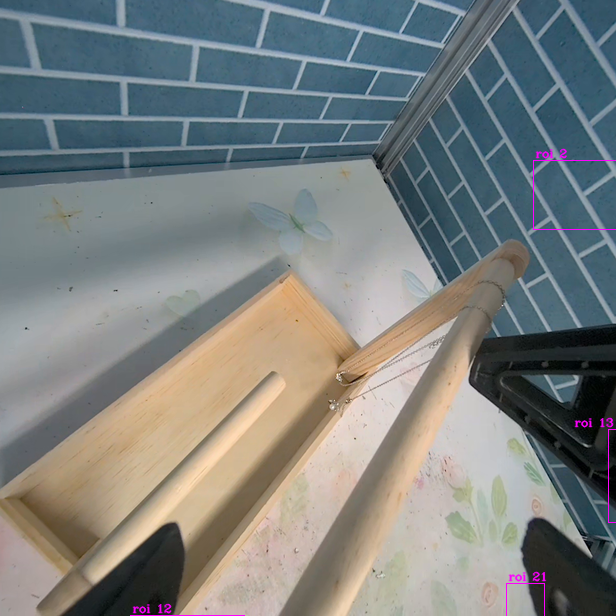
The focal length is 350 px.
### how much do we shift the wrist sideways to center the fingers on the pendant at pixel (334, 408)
left by 0.9 inches

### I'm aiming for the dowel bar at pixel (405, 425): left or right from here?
right

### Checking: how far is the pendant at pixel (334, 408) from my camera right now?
15.6 inches

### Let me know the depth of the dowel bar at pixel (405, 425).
5.7 inches

